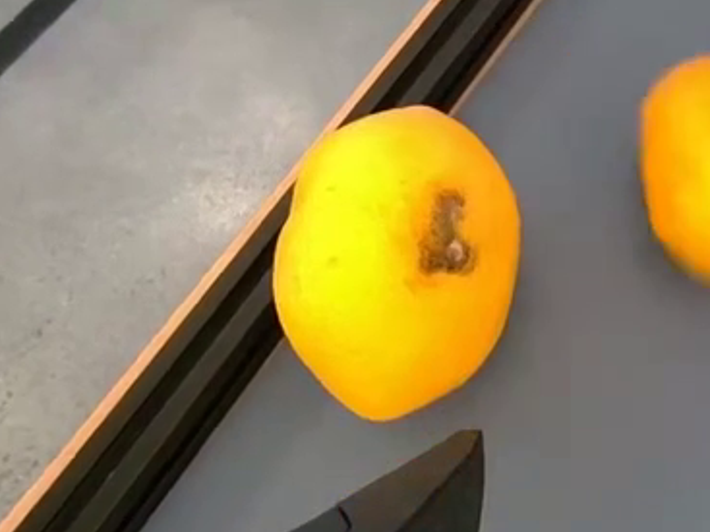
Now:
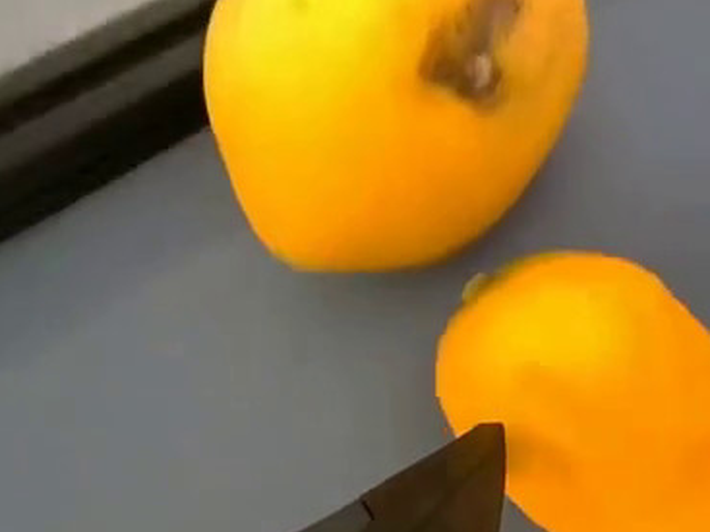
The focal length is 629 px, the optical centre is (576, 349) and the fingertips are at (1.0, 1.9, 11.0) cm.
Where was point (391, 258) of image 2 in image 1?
[435, 393]
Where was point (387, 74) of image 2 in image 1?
[400, 279]
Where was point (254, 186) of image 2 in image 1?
[340, 382]
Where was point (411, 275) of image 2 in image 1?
[457, 398]
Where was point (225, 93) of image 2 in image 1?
[303, 333]
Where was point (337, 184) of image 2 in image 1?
[392, 360]
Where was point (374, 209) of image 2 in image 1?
[420, 365]
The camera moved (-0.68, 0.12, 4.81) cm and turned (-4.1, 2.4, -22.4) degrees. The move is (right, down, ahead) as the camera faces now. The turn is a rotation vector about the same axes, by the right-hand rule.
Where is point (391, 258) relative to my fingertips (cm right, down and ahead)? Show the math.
Same point in image 1: (435, 393)
Lens distortion: small
Without the rotation = (435, 393) rotated by (4.1, -2.4, 22.4) degrees = (410, 286)
Shift in y = 286 - 258 = 28 px
Pixels from centre = 286 - 349 = -63 px
Depth = (focal length * move down - pixels from centre * move ahead) / shift = (629 * 0.12 - (-63) * 4.81) / 28 = (75.48 - (-303.03)) / 28 = 378.51 / 28 = 13.5 cm
Right of the camera = (x - centre x) * depth / focal length = (391 - 576) * 13.5 / 629 = -4.0 cm
Down from the camera = (y - centre y) * depth / focal length = (258 - 349) * 13.5 / 629 = -2.0 cm
Offset = (right, down, depth) - fingertips = (-4.0, -2.0, 13.5) - (1.0, 1.9, 11.0) = (-5.0, -3.9, 2.5) cm
Between the fingers? no
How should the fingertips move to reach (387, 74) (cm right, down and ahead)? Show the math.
Same point in image 1: (400, 279)
Lens distortion: small
Without the rotation = (400, 279) rotated by (4.1, -2.4, 22.4) degrees = (419, 164)
Shift in y = 164 - 74 = 90 px
Pixels from centre = 164 - 349 = -185 px
Depth = (focal length * move down - pixels from centre * move ahead) / shift = (629 * 0.12 - (-185) * 4.81) / 90 = (75.48 - (-889.85)) / 90 = 965.33 / 90 = 10.7 cm
Right of the camera = (x - centre x) * depth / focal length = (387 - 576) * 10.7 / 629 = -3.2 cm
Down from the camera = (y - centre y) * depth / focal length = (74 - 349) * 10.7 / 629 = -4.7 cm
Offset = (right, down, depth) - fingertips = (-3.2, -4.7, 10.7) - (1.0, 1.9, 11.0) = (-4.2, -6.6, -0.3) cm
Between the fingers? no
